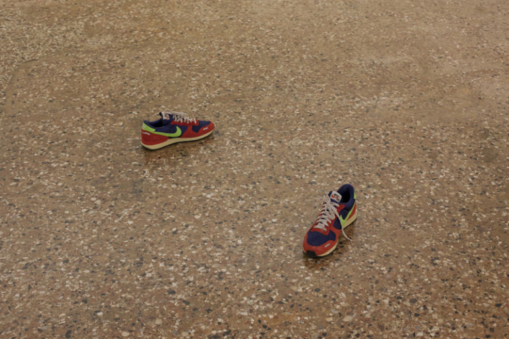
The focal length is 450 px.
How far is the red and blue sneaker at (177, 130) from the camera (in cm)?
237.3
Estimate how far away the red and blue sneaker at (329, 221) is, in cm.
185.5
